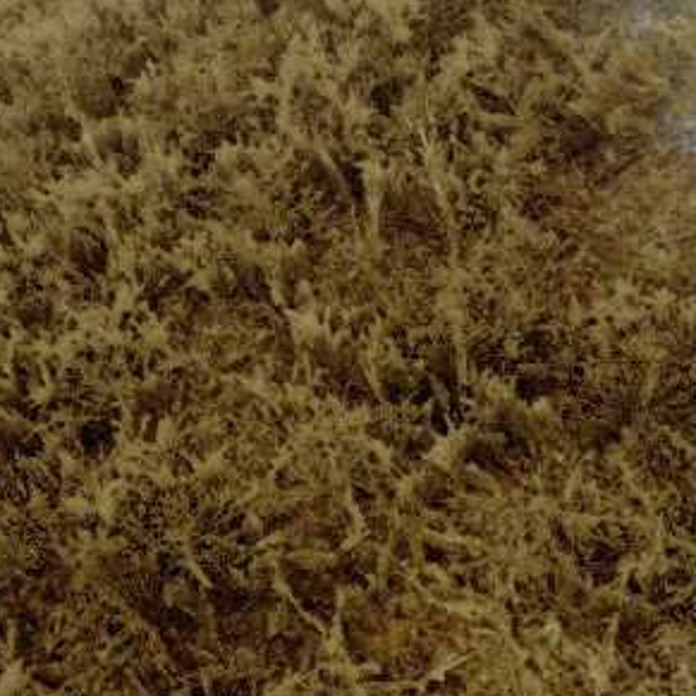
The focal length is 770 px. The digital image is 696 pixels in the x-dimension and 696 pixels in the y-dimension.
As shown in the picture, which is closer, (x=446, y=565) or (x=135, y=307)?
(x=446, y=565)

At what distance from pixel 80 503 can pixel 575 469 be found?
1.75 metres

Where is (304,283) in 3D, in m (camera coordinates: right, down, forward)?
(-0.20, -0.29, 3.31)

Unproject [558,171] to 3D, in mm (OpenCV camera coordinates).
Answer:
(933, -835, 3652)

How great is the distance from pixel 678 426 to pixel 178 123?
102 inches

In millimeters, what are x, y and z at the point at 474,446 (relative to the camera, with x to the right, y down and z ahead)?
(427, 322, 3076)

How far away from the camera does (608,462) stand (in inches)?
122

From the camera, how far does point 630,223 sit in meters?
3.53

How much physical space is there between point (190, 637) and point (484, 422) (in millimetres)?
1297

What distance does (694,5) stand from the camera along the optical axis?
3.59 m

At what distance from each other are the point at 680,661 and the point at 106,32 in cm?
429

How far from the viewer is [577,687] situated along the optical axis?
2.77 m

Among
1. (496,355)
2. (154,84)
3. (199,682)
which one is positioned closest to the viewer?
(199,682)

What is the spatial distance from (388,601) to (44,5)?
14.9ft

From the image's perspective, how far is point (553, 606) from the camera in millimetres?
2887

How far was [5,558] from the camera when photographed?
116 inches

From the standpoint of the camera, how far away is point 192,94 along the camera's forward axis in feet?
12.5

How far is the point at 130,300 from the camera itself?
3.03 m

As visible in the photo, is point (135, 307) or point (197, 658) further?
point (135, 307)

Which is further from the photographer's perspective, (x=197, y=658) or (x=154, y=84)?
(x=154, y=84)

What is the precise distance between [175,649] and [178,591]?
0.33 meters

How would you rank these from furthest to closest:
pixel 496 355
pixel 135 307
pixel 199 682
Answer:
pixel 135 307
pixel 496 355
pixel 199 682

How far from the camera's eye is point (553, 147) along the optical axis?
3581mm
